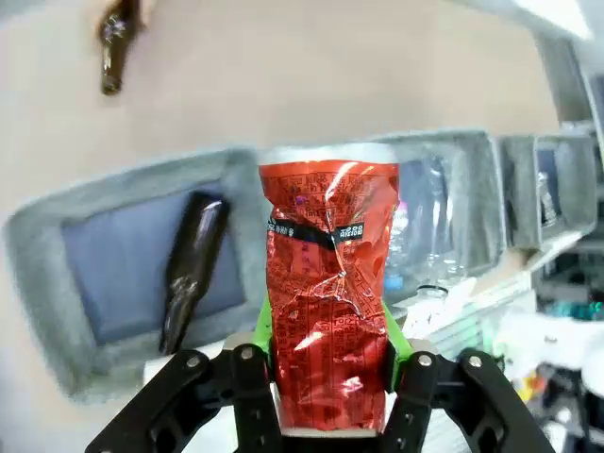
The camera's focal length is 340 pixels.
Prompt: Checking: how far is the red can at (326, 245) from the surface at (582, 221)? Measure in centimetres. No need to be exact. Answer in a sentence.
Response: Measured in 3D, the distance from the red can at (326, 245) to the surface at (582, 221) is 83 centimeters.

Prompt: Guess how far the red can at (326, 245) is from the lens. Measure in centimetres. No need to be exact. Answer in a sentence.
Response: The z-distance from the camera to the red can at (326, 245) is 11 centimeters.

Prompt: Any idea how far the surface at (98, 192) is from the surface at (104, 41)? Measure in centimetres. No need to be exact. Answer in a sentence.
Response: Taking depth into account, the surface at (98, 192) and the surface at (104, 41) are 20 centimeters apart.

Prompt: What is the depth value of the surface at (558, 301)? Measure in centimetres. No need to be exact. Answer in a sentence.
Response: The scene depth at the surface at (558, 301) is 158 centimeters.

